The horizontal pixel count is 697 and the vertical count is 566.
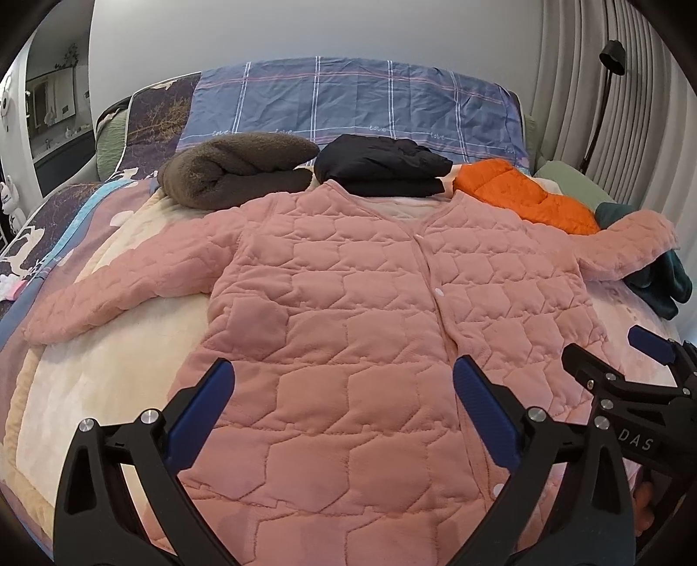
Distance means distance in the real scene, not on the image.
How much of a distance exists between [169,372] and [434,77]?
135.6cm

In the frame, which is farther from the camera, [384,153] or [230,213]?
[384,153]

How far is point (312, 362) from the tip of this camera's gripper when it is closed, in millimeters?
70

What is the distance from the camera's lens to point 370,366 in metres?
0.191

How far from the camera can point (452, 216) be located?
14.47 inches

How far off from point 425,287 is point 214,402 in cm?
22.4

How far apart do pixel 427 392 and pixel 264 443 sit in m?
0.116

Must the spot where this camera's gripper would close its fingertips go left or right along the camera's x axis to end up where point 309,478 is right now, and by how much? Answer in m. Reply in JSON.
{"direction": "left", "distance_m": 0.020}

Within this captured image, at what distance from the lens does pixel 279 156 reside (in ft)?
1.419

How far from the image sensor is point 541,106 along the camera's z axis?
1.018 m

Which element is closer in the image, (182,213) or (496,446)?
(496,446)

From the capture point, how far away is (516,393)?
6.67 inches

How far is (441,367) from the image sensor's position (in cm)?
19.1

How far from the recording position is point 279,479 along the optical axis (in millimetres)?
123

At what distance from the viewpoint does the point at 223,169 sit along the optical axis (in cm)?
38.9

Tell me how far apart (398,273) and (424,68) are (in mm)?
1182

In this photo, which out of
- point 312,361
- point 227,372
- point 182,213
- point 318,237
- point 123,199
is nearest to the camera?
point 227,372

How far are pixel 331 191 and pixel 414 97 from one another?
0.913 metres

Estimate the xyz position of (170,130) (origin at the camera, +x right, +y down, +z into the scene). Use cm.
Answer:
(-78.5, -68.2, 88.2)

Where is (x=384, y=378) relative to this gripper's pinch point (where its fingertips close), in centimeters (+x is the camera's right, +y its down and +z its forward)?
(2.9, 3.5, 5.2)

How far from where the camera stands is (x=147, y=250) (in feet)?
0.927

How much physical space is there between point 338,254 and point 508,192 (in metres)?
0.499

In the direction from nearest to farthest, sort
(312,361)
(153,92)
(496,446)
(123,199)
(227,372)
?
(496,446) → (227,372) → (312,361) → (123,199) → (153,92)

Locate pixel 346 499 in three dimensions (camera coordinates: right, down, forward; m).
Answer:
(0.001, 0.125, 0.116)

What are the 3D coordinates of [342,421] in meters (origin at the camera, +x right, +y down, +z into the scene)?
(-0.001, 0.090, 0.156)

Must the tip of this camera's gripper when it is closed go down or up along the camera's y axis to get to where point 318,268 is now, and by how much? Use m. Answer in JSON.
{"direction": "up", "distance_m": 0.047}

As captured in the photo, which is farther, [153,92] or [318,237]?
[153,92]
